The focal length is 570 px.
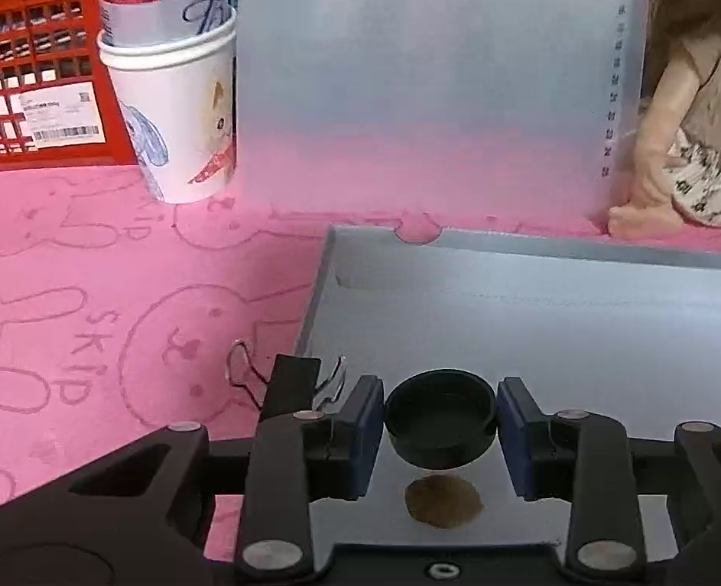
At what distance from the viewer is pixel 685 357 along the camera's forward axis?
0.22 metres

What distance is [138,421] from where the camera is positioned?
210 mm

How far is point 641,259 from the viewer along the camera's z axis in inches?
9.17

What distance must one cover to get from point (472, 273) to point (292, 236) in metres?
0.10

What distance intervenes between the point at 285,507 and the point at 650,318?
8.45 inches

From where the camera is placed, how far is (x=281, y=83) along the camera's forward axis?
11.30 inches

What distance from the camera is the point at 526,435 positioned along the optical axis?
10.3 centimetres

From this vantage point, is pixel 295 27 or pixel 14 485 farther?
pixel 295 27

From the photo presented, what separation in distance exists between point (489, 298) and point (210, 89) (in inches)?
6.85

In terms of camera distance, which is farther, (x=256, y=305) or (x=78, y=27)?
(x=78, y=27)

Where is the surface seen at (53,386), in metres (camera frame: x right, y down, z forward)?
(-0.134, 0.042, 0.220)

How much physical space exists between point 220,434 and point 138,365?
2.06 inches

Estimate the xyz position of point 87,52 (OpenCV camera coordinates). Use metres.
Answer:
(-0.173, -0.142, 0.300)

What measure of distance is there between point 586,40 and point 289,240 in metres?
0.19

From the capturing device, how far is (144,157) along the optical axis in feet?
0.97

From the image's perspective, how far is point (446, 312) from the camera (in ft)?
0.79

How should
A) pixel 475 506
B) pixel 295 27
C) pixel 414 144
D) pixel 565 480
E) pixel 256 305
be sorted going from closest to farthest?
1. pixel 565 480
2. pixel 475 506
3. pixel 256 305
4. pixel 295 27
5. pixel 414 144

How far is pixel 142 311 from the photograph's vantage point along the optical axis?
0.828ft

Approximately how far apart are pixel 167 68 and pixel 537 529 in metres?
0.25

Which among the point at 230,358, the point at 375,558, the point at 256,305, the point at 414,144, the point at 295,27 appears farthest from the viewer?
the point at 414,144

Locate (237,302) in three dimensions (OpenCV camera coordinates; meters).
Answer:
(-0.056, 0.005, 0.257)

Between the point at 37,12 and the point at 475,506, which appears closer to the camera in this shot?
the point at 475,506

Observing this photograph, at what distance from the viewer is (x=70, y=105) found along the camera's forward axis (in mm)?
323
